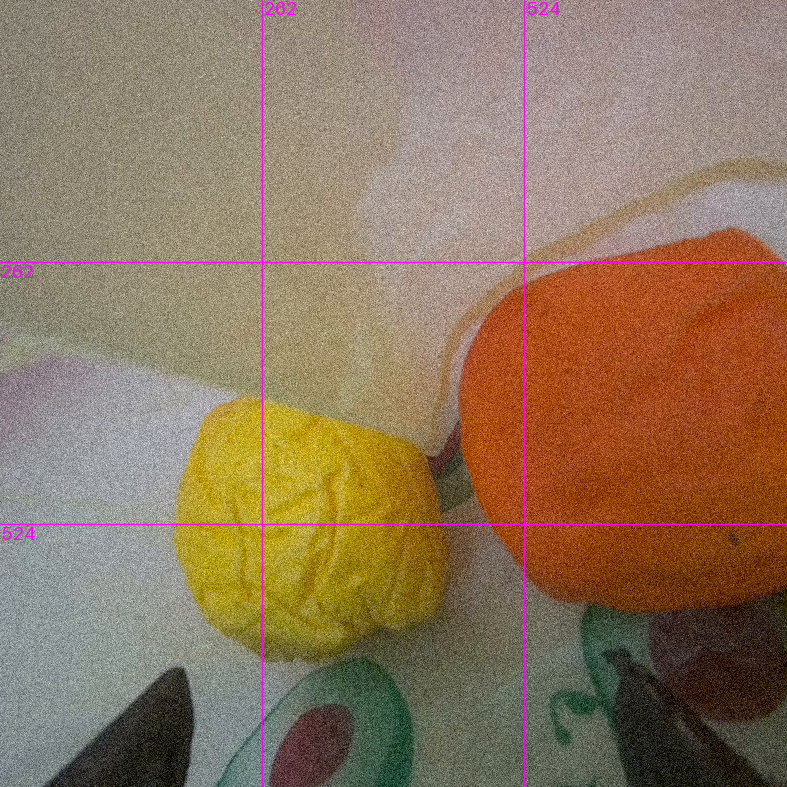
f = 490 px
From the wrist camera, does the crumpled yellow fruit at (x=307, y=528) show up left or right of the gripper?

left

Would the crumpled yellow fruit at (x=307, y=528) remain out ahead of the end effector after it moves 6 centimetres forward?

No

